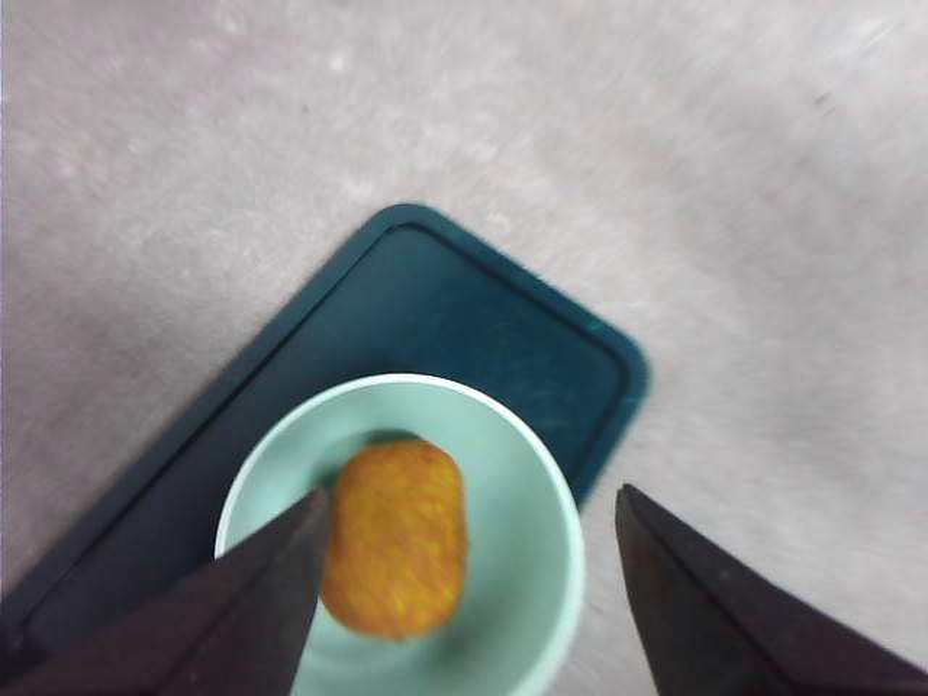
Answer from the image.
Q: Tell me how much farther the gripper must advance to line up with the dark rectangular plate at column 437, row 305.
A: 0.206 metres from the fingertips.
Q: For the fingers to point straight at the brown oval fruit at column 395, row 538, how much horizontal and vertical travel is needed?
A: Jog 0.029 metres left and 0.072 metres down.
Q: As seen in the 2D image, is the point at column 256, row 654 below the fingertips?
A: Yes.
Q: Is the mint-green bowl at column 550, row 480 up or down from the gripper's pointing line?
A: To aim directly at the mint-green bowl at column 550, row 480, the end effector must shift, in its own frame, down.
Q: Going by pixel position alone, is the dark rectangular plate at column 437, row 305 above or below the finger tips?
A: The dark rectangular plate at column 437, row 305 appears above the finger tips in the picture.
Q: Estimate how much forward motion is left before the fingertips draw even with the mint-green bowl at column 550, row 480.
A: Roughly 0.105 metres ahead of the tips.
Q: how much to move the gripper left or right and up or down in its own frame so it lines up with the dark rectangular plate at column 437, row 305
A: The gripper should go 0.020 metres left and 0.022 metres down.
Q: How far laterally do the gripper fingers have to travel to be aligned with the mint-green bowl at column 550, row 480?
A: Around 0.027 metres right.
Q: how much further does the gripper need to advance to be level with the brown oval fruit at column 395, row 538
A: 0.088 metres along the approach axis.
